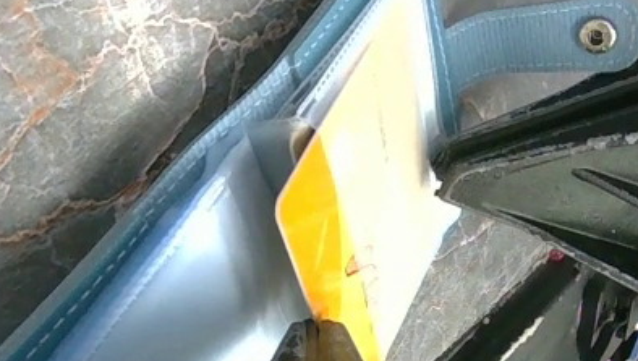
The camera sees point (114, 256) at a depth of 123mm.
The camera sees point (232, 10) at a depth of 142mm.
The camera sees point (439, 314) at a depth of 244mm.
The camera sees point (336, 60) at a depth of 149mm.
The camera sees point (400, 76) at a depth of 170mm.
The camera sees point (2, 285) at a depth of 116mm.
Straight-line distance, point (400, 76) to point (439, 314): 106mm.
